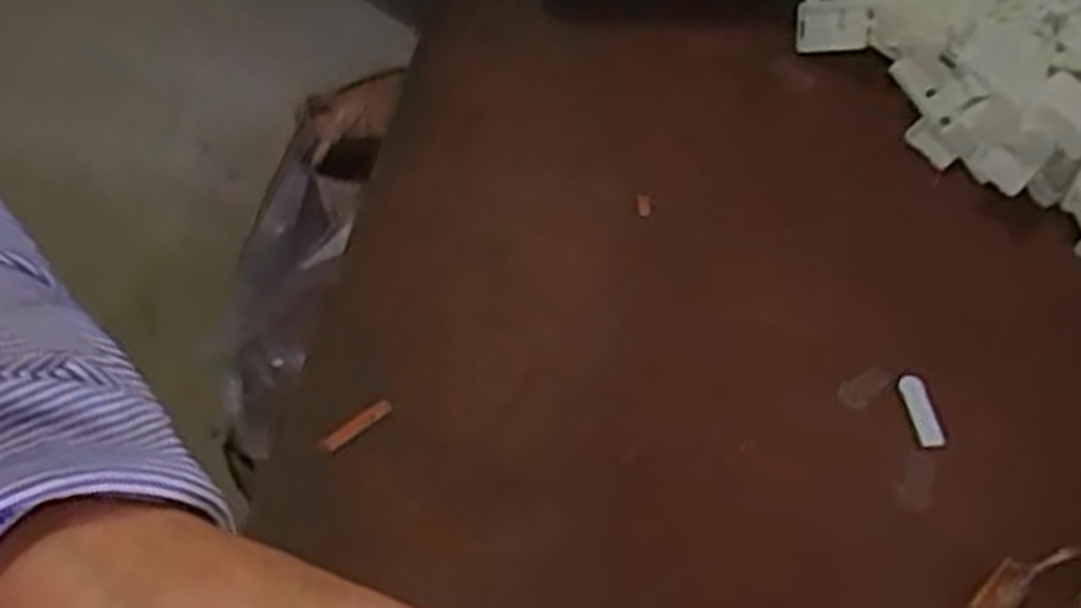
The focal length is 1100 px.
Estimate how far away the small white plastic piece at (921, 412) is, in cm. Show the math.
Edge pixels: (906, 374), (935, 449)
Real span ≈ 2.6 cm
Span in pixels = √((935 - 906)² + (449 - 374)²) = 80 px
Distance = focal length · real span / span in pixels = 1100 · 2.6 / 80 = 35.8 cm
